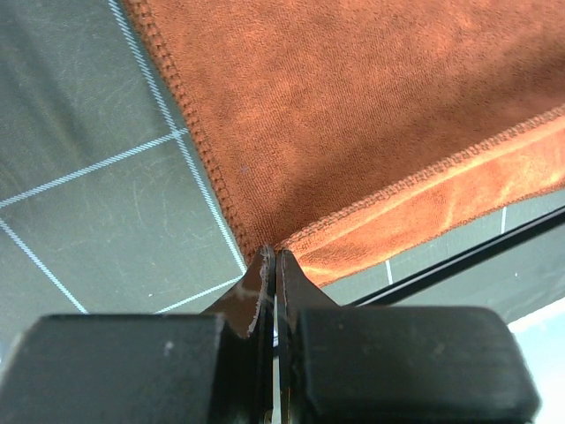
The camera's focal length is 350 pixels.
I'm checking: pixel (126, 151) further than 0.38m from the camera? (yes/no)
no
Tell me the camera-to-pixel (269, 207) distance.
It's about 0.165m away.
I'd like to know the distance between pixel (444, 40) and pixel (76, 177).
Around 0.208m.
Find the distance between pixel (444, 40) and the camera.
About 0.182m from the camera.
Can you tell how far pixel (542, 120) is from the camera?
It's 0.181m away.
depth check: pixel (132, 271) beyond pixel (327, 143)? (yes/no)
yes
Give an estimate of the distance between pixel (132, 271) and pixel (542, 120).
Close to 0.250m.
